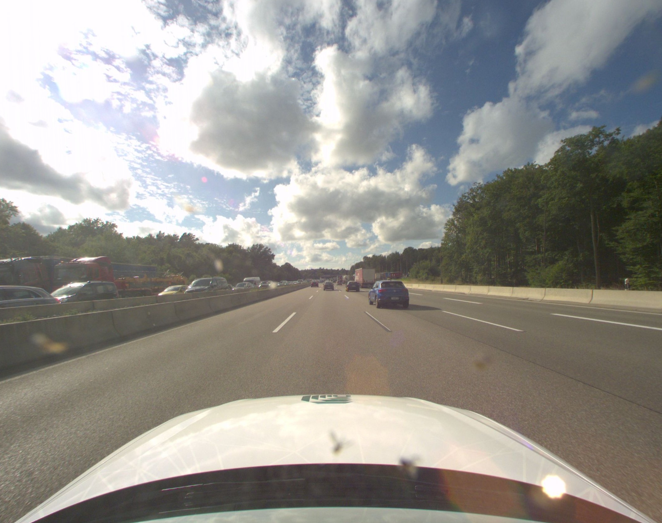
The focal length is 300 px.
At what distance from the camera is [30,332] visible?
5965 millimetres

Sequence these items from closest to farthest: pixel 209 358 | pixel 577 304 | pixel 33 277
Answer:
pixel 209 358, pixel 577 304, pixel 33 277

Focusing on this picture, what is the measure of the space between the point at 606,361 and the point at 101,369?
8.99 meters

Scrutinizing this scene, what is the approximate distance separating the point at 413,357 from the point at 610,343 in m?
4.76

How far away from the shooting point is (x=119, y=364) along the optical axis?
5.57 m

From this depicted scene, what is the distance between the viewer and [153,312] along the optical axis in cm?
1037

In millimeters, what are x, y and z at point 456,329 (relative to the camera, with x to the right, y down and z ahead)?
(3765, 2045, 9154)

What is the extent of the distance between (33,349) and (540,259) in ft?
248

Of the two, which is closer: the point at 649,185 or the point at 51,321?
the point at 51,321

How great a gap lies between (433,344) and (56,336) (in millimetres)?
8566

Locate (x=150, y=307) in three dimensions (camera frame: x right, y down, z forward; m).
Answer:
(-6.27, 1.58, 10.17)

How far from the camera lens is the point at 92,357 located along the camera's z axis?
20.1 feet

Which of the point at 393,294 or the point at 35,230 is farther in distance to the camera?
the point at 35,230

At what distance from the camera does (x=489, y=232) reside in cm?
7089

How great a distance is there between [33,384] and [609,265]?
88334mm

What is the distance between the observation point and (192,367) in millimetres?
5352

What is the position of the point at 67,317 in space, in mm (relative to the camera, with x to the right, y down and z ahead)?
(-6224, 1320, 6848)

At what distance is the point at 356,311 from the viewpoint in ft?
49.9

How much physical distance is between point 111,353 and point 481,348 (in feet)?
26.6

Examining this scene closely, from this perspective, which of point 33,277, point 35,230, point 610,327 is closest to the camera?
point 610,327

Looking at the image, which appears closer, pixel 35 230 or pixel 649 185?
pixel 649 185

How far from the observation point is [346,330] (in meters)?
9.25

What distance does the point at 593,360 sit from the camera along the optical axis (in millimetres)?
5543
